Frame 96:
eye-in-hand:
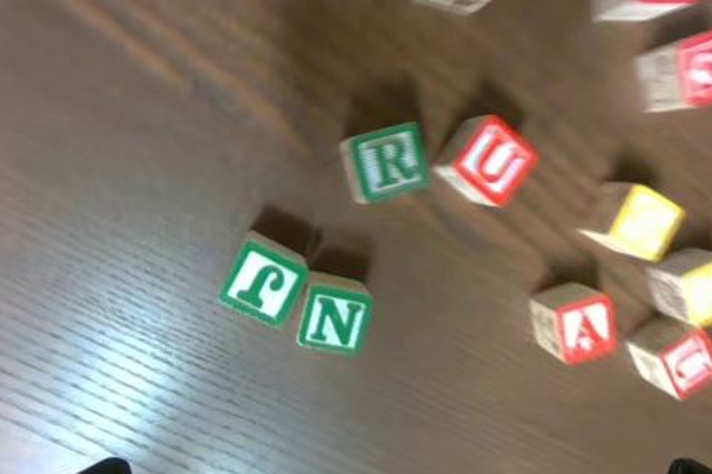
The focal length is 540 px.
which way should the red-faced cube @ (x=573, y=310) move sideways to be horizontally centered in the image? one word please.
Left.
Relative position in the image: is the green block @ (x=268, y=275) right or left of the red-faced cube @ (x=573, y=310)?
Left.
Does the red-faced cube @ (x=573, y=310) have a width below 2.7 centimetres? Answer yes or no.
No.
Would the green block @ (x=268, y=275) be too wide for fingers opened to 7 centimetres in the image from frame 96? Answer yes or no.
No.
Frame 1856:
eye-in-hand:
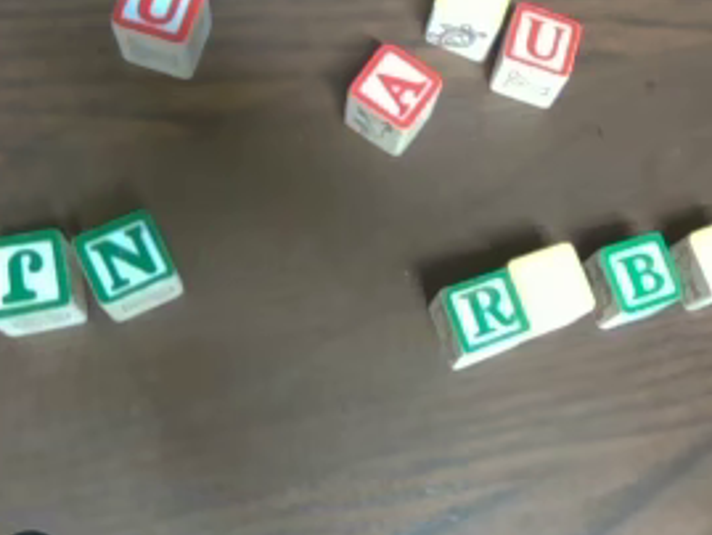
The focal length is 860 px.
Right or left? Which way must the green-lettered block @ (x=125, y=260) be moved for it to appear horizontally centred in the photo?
Right.
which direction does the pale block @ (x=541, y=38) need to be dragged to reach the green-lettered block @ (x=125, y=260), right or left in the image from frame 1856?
Left.
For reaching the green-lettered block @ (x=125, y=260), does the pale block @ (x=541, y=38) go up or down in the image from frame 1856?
Down.
